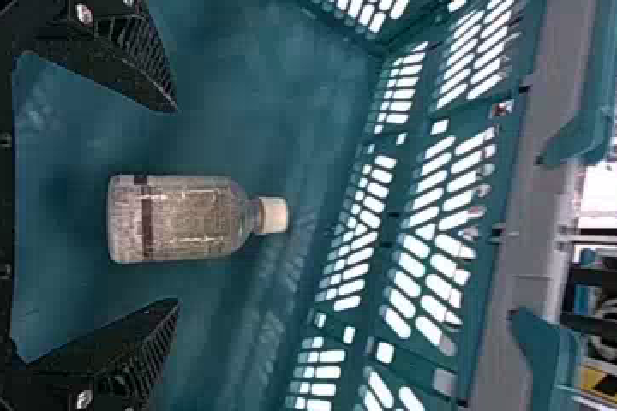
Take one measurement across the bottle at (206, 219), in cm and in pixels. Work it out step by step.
Physical size ≈ 13.6 cm
Opposite edges: (108, 219), (287, 219)
Size in the image = 287 - 108 = 179 px
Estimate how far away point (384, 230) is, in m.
0.298
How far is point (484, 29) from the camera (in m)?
0.276
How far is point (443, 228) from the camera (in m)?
0.244
